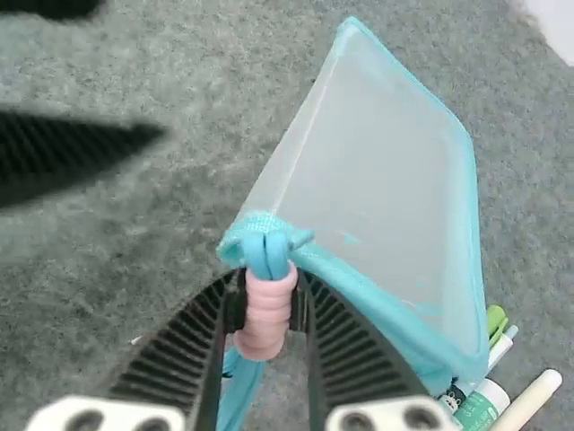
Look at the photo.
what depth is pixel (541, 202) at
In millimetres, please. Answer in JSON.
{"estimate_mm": 321}
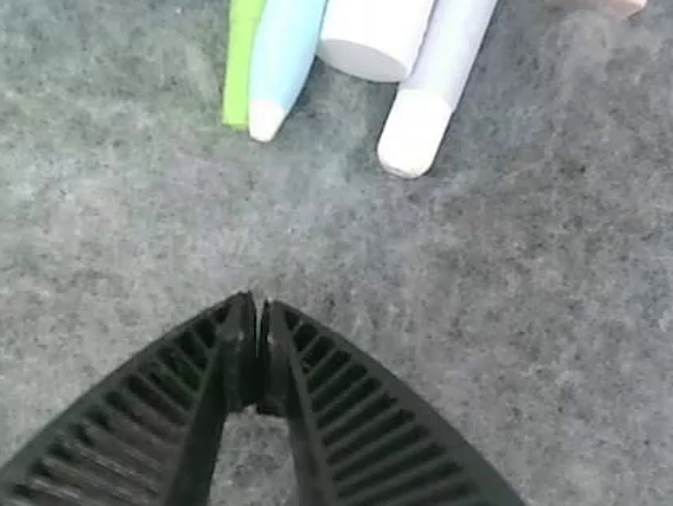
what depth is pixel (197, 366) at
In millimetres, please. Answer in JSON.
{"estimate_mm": 115}
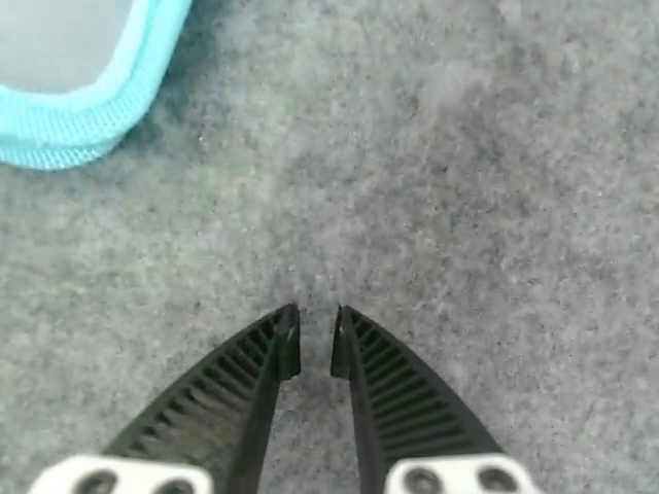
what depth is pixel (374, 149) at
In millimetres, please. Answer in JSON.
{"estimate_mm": 141}
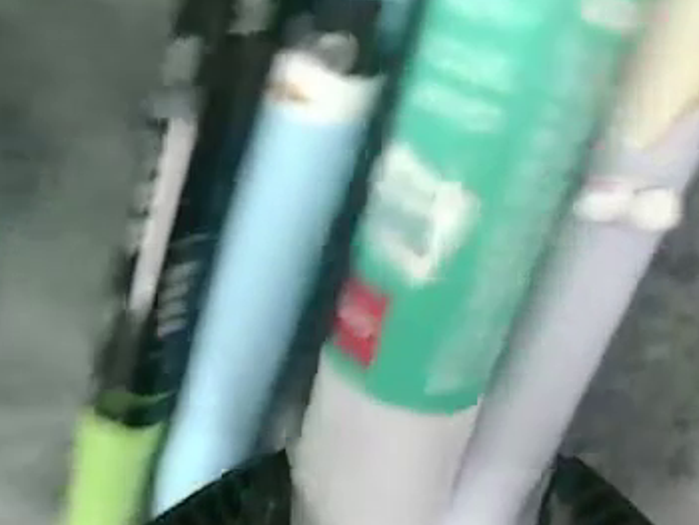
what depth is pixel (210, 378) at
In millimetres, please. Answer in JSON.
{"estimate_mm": 112}
